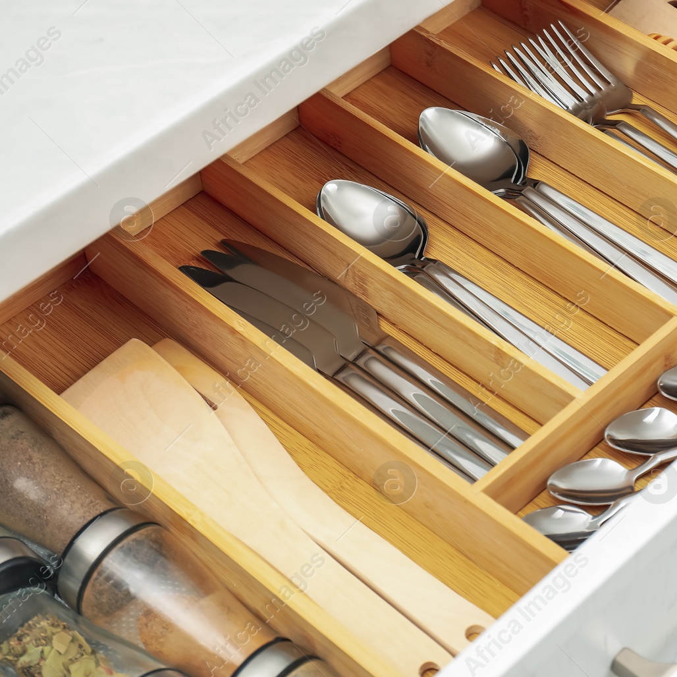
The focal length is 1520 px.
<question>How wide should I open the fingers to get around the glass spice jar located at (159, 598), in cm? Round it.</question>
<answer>~5 cm</answer>
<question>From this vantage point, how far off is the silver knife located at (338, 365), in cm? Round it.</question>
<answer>~79 cm</answer>
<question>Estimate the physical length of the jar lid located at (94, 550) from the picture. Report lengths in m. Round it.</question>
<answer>~0.05 m</answer>
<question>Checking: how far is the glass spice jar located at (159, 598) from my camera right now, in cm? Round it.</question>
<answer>~68 cm</answer>
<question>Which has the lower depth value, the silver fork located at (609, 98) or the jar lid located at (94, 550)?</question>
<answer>the jar lid</answer>
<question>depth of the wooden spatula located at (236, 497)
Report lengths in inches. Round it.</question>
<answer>~29 in</answer>
